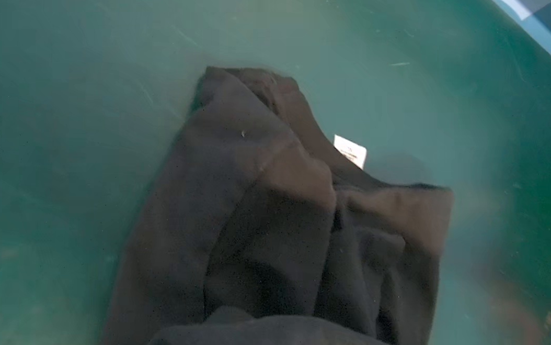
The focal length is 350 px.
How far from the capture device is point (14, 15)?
0.588ft

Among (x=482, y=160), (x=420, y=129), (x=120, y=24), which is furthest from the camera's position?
(x=482, y=160)

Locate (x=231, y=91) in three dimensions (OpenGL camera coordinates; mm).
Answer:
(-27, 45, -217)

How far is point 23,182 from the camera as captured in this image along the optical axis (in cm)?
17.0

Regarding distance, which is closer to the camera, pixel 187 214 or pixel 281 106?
pixel 187 214

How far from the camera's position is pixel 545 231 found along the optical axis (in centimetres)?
37.5

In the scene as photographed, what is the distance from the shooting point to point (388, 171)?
0.928ft

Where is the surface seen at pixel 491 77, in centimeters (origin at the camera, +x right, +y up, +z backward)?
(21.7, 8.9, -36.4)

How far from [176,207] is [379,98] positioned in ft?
0.605

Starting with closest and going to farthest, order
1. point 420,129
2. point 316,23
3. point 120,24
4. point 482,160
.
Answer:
point 120,24 < point 316,23 < point 420,129 < point 482,160

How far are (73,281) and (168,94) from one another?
0.109m

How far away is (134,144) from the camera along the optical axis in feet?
0.646

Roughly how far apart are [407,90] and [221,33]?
0.545 ft

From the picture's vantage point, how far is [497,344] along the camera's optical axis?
0.320 metres

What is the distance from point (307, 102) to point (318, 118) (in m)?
0.018

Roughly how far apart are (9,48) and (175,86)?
0.084 m

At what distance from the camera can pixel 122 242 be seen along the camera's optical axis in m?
0.187

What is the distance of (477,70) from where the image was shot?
35.4 cm

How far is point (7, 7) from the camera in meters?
0.178

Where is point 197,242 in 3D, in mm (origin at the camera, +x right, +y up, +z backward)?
(-43, -36, -189)

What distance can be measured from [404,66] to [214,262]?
0.745 ft

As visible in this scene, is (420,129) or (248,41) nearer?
(248,41)
